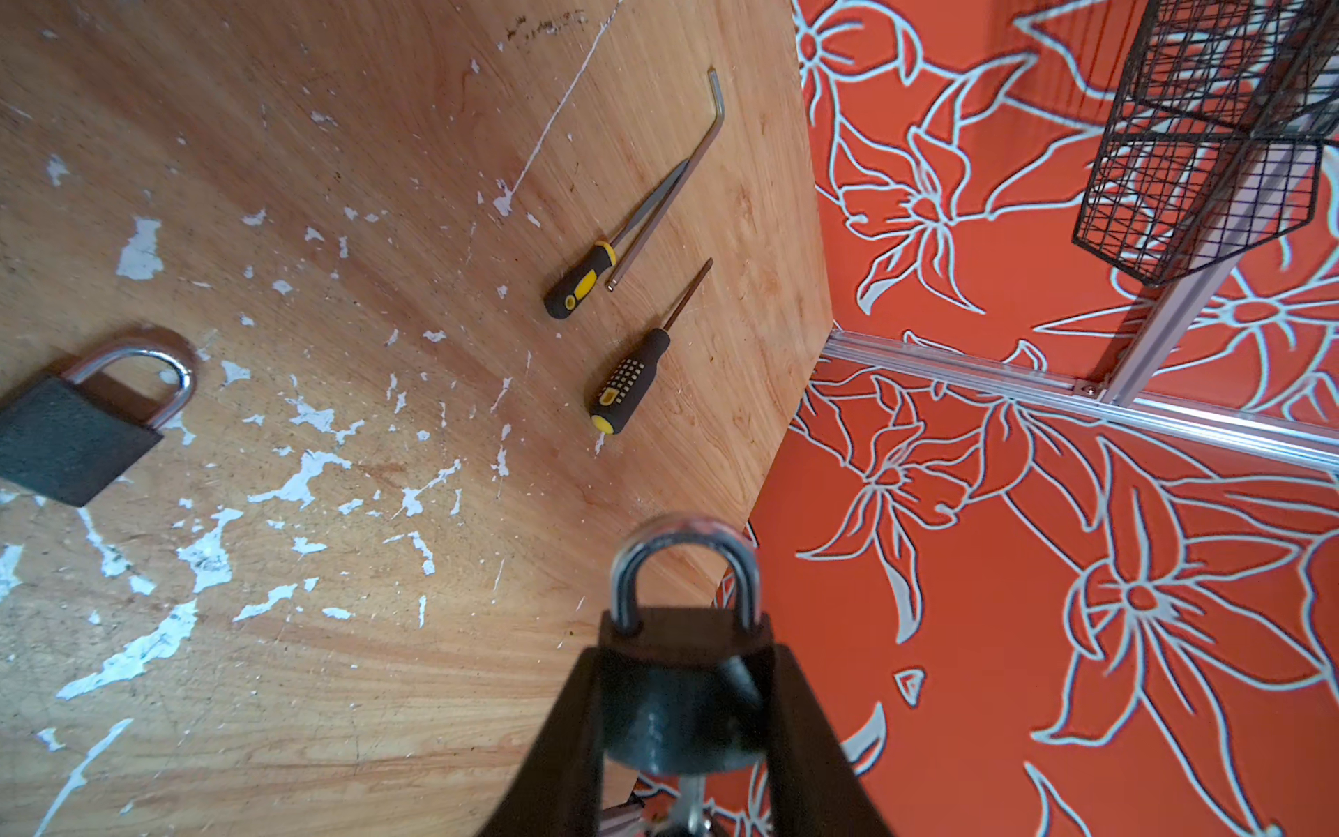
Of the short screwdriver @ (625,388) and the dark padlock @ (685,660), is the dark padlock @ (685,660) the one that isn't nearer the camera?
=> No
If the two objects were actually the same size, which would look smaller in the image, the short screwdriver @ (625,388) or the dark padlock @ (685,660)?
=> The short screwdriver
